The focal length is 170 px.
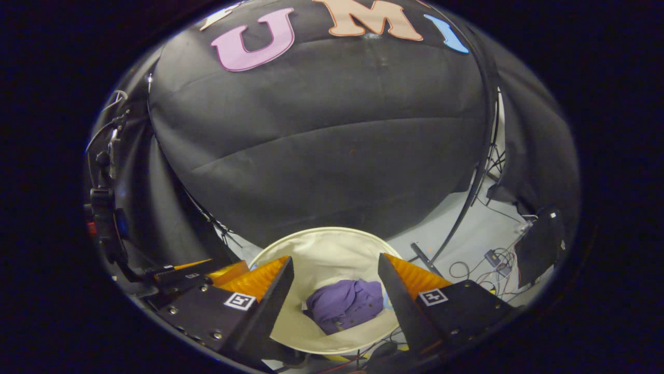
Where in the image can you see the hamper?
(321, 249)

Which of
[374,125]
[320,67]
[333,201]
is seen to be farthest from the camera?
[333,201]

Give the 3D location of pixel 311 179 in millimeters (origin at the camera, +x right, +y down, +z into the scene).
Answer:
(-69, -42, 534)

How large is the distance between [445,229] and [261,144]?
122.8 cm

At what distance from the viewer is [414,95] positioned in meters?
0.381

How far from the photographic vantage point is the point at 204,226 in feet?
1.619

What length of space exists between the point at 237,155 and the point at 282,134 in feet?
0.545

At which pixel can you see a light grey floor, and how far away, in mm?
(467,239), 812 mm

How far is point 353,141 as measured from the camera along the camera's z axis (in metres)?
0.471

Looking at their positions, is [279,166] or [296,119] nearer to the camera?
[296,119]

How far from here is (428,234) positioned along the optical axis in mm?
972

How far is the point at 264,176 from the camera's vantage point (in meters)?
0.506

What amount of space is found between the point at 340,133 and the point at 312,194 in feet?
0.822

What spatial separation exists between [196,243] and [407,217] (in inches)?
37.95

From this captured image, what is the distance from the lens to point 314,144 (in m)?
0.467

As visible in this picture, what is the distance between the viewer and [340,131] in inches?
17.69

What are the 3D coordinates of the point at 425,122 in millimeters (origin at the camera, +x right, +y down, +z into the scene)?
(304, -252, 437)

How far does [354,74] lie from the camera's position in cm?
34.9

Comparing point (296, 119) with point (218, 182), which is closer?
point (296, 119)
